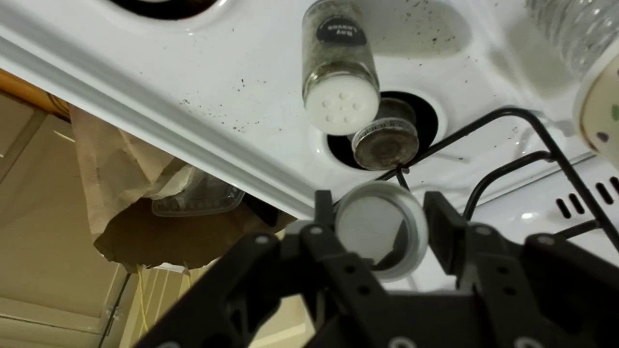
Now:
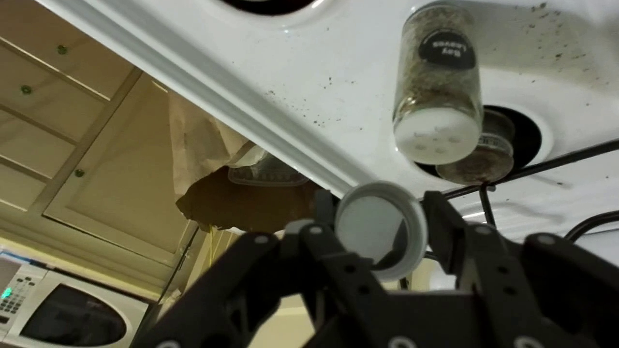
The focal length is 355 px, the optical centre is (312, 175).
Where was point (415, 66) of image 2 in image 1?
[315, 47]
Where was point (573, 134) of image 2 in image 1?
[460, 110]
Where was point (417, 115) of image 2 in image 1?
[321, 85]
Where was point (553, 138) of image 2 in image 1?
[446, 116]
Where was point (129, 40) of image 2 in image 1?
[20, 55]
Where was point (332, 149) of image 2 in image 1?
[256, 154]
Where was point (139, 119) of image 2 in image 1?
[42, 173]
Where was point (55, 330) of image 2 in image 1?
out of view
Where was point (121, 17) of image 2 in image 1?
[7, 31]
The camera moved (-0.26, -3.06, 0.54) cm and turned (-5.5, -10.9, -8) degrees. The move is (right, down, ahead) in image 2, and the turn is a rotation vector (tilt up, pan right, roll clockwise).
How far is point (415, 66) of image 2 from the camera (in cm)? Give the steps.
In image 1: (315, 47)
Lens distortion: small
With the camera's turn undone = (315, 47) rotated by (5.5, 10.9, 8) degrees = (407, 10)
Parallax in y = 10 - 66 = -56 px
Pixels from centre = 10 - 175 = -165 px
Depth = (focal length × move down - pixels from centre × move ahead) / parallax = (355 × (-3.06) - (-165) × 0.54) / (-56) = (-1086.3 - (-89.1)) / (-56) = -997.2 / (-56) = 17.8 cm
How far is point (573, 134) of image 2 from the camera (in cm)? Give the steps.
In image 1: (460, 110)
Lens distortion: small
With the camera's turn undone = (460, 110) rotated by (5.5, 10.9, 8) degrees = (563, 94)
Parallax in y = 94 - 134 = -40 px
Pixels from centre = 94 - 175 = -81 px
Depth = (focal length × move down - pixels from centre × move ahead) / parallax = (355 × (-3.06) - (-81) × 0.54) / (-40) = (-1086.3 - (-43.74)) / (-40) = -1042.56 / (-40) = 26.1 cm
